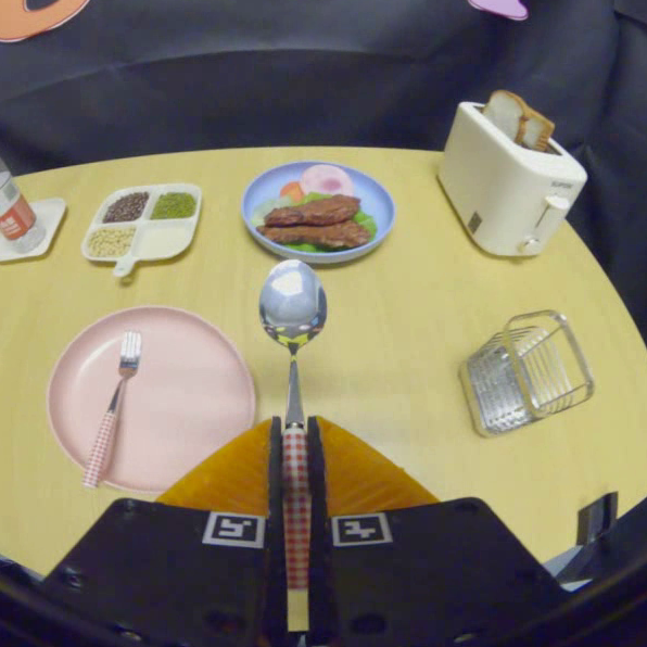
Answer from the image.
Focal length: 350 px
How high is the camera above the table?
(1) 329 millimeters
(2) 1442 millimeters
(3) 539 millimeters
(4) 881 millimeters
1
